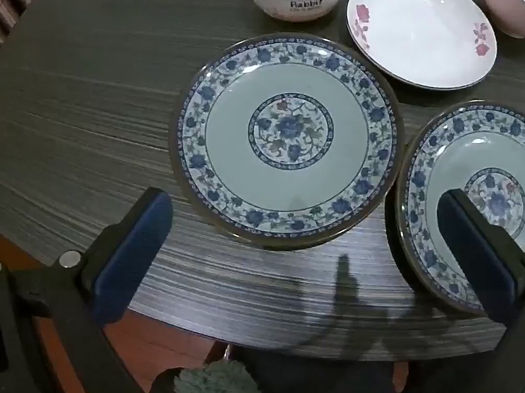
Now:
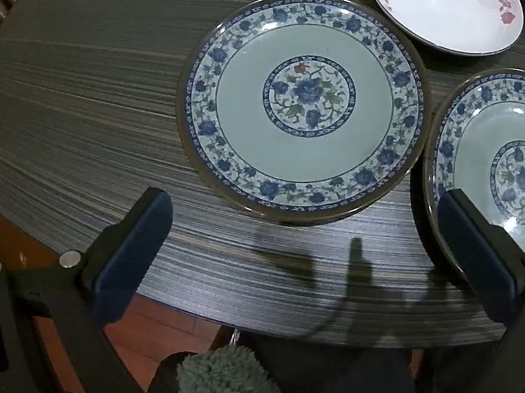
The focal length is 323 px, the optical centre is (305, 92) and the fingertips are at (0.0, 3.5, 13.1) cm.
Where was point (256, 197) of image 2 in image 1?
[243, 224]
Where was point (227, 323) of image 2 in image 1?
[220, 338]
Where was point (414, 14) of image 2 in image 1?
[390, 50]
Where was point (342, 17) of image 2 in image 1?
[322, 55]
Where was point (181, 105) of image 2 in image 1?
[173, 140]
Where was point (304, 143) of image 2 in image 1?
[286, 175]
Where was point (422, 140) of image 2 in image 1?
[395, 171]
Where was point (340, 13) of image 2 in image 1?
[320, 52]
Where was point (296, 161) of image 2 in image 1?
[279, 192]
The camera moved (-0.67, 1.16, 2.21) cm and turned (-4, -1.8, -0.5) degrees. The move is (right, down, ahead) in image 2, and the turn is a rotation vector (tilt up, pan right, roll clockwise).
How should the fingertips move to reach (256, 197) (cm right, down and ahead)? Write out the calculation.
Match in image 1: (243, 224)
Lens distortion: too large to triangulate
Depth ≈ 20.7 cm
Right of the camera ≈ -3.3 cm
Down from the camera ≈ 7.0 cm
Offset = (right, down, depth) - fingertips = (-3.3, 7.0, 20.7) - (0.0, 3.5, 13.1) = (-3.3, 3.5, 7.6) cm
Between the fingers? no
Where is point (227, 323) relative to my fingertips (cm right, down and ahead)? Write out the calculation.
Match in image 1: (220, 338)
Lens distortion: too large to triangulate
Depth ≈ 17.9 cm
Right of the camera ≈ -5.5 cm
Down from the camera ≈ 16.2 cm
Offset = (right, down, depth) - fingertips = (-5.5, 16.2, 17.9) - (0.0, 3.5, 13.1) = (-5.5, 12.7, 4.8) cm
Between the fingers? no
